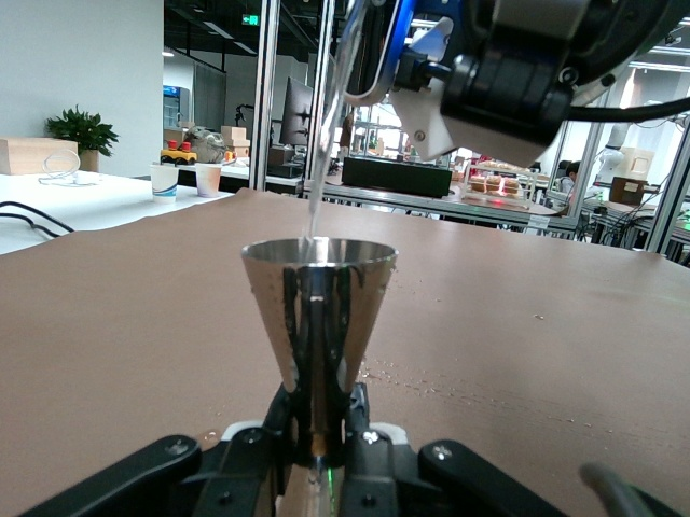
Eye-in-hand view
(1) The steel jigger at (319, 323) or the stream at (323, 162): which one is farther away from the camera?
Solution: The stream.
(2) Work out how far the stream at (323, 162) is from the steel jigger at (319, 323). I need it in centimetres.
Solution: Around 12.3cm.
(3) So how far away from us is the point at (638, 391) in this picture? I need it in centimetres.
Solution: Around 38.6cm.
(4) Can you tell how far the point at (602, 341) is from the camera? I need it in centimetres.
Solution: Around 49.0cm.
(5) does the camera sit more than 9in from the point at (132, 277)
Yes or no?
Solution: Yes.
